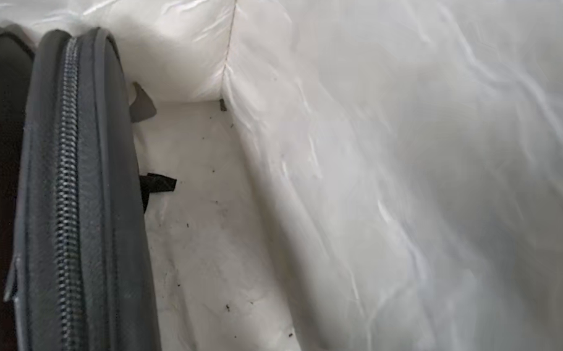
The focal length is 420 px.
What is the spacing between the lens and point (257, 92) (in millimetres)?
204

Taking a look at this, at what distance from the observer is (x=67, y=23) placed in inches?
5.39

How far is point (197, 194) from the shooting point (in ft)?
0.915

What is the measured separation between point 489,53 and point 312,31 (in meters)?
0.060

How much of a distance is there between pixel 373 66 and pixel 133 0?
0.274ft

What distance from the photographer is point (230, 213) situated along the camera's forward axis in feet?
0.919

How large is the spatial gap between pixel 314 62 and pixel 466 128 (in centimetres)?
5.8

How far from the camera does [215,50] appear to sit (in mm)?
201

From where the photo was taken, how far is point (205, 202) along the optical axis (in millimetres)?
278

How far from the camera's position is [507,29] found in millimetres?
101

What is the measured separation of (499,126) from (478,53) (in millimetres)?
15

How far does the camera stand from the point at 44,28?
0.437 ft

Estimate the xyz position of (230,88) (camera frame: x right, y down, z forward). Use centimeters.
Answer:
(-3.1, -4.7, 24.8)

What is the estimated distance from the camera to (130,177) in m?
0.113

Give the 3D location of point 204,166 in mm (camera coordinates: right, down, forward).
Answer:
(-54, -6, 288)

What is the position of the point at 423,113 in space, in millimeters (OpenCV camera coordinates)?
(33, -14, 125)
